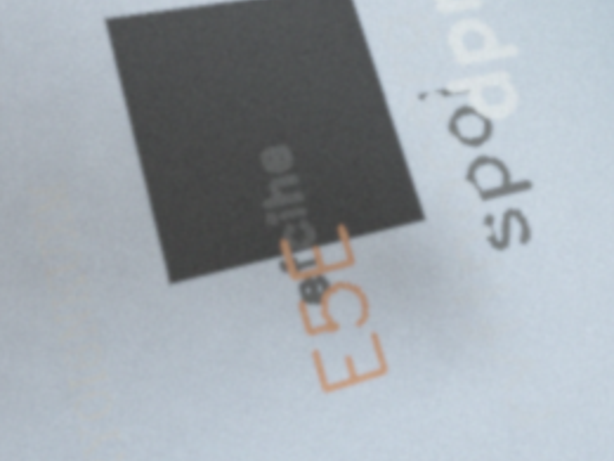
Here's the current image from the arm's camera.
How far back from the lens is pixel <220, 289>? Its depth is about 13.3 centimeters.
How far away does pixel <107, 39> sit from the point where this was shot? Pixel <107, 39> sits about 14.3 centimeters away.
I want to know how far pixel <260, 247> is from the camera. Roughly 13.6 centimeters.
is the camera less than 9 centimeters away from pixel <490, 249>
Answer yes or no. No.
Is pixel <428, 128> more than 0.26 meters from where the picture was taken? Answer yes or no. No.
